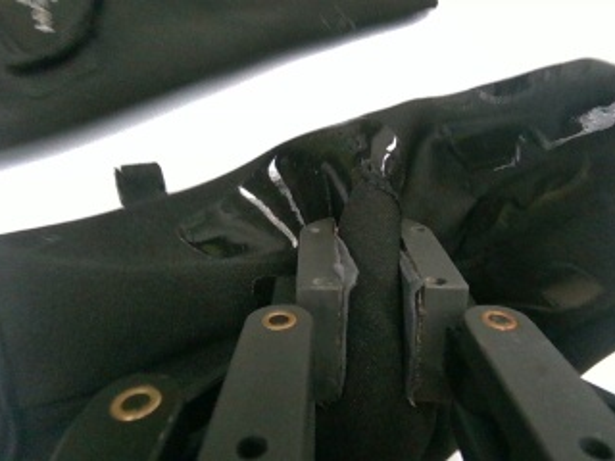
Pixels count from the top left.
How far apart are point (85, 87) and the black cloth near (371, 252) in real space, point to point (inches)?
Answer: 5in
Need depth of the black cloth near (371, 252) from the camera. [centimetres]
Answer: 9cm
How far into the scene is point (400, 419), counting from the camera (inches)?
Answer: 3in
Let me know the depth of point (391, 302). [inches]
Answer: 3in
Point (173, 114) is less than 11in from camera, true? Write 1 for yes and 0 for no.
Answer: 1
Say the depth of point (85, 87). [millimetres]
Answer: 143mm
